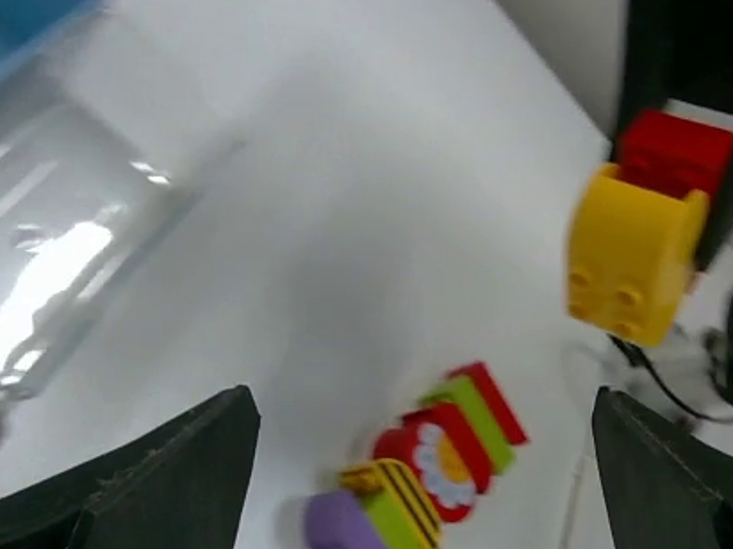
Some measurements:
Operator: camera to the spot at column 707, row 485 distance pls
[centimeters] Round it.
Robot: 8cm
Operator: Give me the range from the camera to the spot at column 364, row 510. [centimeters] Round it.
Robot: 35cm
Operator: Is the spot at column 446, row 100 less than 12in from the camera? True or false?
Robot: False
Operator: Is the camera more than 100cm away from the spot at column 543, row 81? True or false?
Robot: False
